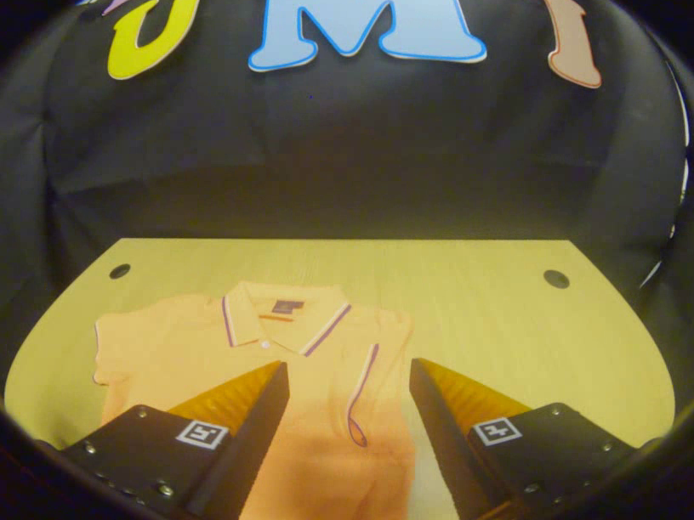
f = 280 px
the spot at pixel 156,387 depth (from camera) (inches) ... 9.0
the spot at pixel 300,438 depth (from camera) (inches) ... 8.0
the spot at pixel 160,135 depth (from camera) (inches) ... 14.4
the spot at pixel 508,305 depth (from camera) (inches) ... 13.4
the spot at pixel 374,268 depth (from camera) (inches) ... 17.1
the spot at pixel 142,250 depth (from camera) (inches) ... 19.3
